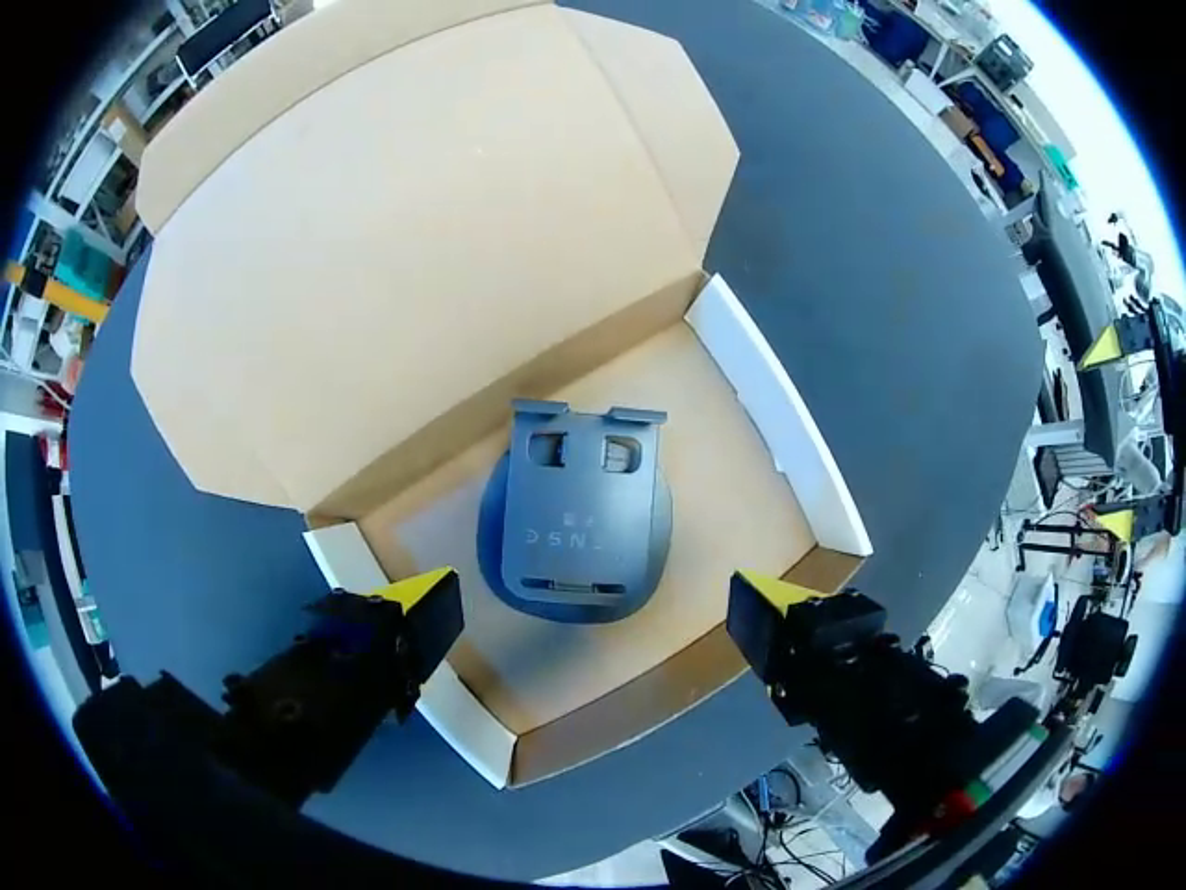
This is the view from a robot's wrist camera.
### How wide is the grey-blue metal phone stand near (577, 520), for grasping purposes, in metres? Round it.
Something like 0.08 metres.

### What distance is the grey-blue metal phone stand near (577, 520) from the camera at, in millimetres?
143 millimetres, roughly.

